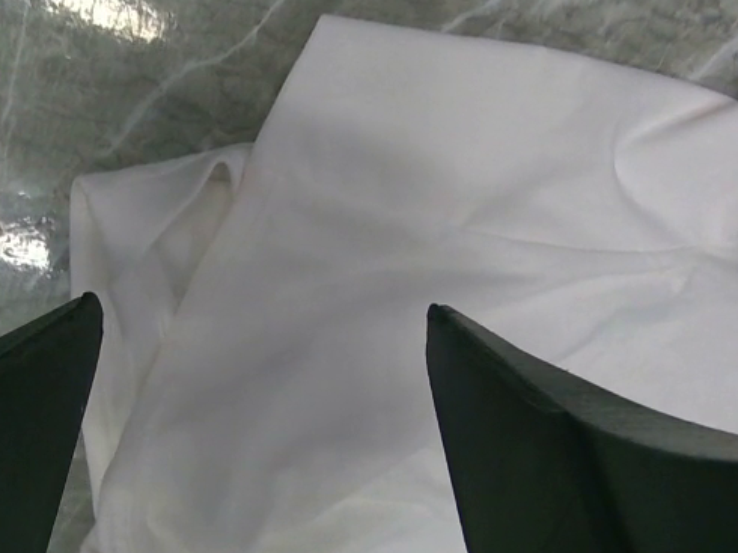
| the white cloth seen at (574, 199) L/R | right |
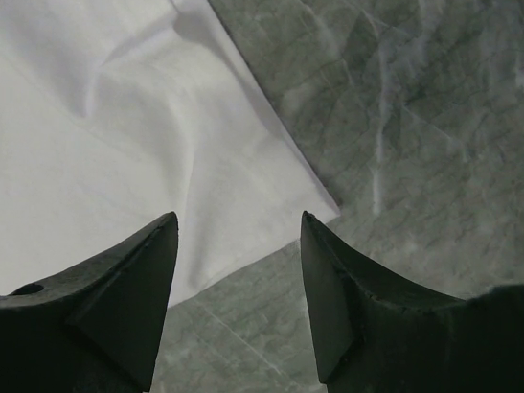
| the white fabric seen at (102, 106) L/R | left |
